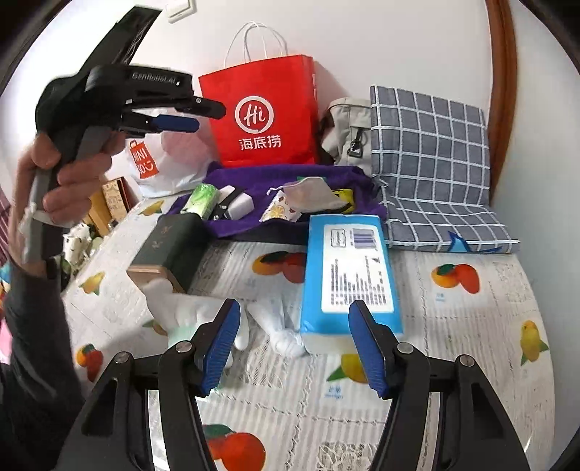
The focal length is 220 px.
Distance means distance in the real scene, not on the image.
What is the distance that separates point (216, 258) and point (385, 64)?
543mm

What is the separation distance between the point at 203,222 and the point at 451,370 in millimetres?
348

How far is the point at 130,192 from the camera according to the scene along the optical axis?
743 millimetres

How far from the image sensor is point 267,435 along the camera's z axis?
149mm

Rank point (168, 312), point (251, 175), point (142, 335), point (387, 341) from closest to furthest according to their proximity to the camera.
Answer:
point (387, 341)
point (168, 312)
point (142, 335)
point (251, 175)

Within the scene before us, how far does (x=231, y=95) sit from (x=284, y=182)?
0.224 meters

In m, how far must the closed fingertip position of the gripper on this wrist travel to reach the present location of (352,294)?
0.079

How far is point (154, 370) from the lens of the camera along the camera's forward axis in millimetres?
61

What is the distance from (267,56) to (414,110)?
1.157ft

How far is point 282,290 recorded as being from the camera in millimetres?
274

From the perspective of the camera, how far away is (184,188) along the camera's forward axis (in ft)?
1.597

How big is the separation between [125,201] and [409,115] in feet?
3.311

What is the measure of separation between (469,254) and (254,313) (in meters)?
0.329

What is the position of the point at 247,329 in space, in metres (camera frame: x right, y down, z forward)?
(-0.052, 0.092, 0.232)

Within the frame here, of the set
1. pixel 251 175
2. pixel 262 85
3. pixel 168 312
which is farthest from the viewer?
pixel 251 175

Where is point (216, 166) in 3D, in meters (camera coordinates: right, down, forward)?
(-0.190, -0.195, 0.497)

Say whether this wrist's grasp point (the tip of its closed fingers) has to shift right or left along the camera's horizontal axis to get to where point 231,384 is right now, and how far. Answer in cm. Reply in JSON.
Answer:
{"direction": "left", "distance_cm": 6.5}

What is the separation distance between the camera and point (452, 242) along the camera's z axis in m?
0.265

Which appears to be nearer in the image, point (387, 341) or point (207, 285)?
point (387, 341)

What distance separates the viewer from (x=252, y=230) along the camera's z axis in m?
0.323

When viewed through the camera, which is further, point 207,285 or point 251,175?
point 251,175

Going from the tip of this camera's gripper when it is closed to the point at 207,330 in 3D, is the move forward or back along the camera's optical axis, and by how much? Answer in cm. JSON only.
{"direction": "back", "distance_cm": 4.5}

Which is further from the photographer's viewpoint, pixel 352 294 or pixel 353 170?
pixel 353 170

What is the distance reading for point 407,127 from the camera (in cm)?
31.1

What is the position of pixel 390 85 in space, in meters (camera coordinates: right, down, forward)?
(0.223, -0.375, 0.386)

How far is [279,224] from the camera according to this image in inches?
11.93

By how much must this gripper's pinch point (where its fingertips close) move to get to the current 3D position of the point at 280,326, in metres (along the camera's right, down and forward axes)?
(-0.016, 0.048, 0.095)
